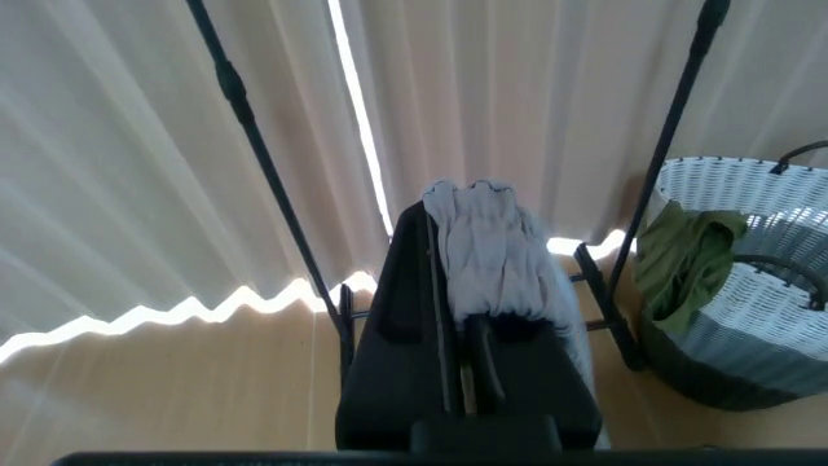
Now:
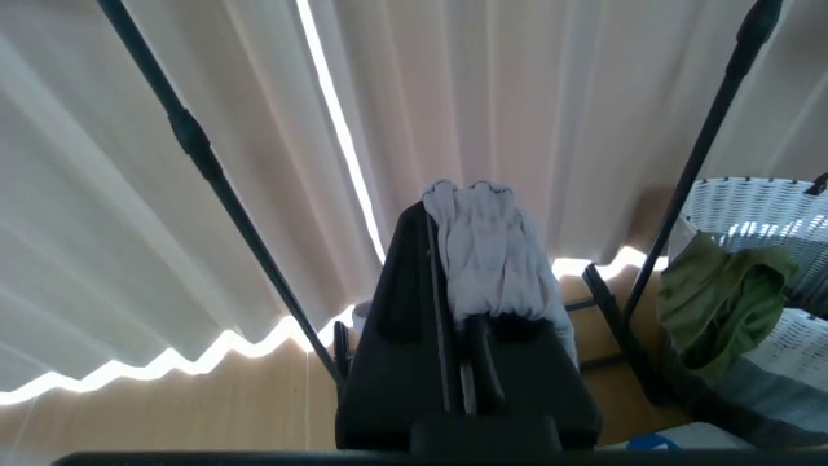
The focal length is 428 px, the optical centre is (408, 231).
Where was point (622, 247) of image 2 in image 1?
[613, 230]
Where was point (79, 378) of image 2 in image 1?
[109, 321]
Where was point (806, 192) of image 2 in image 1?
[771, 171]
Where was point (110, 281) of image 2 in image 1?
[145, 228]
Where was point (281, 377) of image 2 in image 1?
[290, 331]
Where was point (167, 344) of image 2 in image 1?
[189, 292]
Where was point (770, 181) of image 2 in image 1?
[739, 161]
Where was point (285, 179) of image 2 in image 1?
[304, 141]
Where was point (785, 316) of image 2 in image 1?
[736, 271]
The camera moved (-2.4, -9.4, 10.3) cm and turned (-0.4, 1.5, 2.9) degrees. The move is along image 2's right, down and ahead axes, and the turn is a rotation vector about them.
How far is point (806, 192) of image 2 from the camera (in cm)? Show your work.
Match in image 1: (771, 171)
Lens distortion: small
With the camera's turn undone = (771, 171) rotated by (0.4, -1.5, -2.9) degrees = (749, 152)
Disparity in x = 749 - 806 = -57 px
Pixels from centre = 749 - 408 = 341 px
Depth = (focal length × move right - pixels from centre × move ahead) / disparity = (428 × (-2.4) - 341 × 10.3) / (-57) = (-1027.2 - 3512.3) / (-57) = -4539.5 / (-57) = 79.6 cm
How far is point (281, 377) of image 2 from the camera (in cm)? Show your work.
Match in image 1: (290, 331)
Lens distortion: small
With the camera's turn undone = (290, 331) rotated by (0.4, -1.5, -2.9) degrees = (283, 335)
Disparity in y = 335 - 377 = -42 px
Pixels from centre = 335 - 231 = 104 px
Depth = (focal length × move down - pixels from centre × move ahead) / disparity = (428 × (-9.4) - 104 × 10.3) / (-42) = (-4023.2 - 1071.2) / (-42) = -5094.4 / (-42) = 121.3 cm
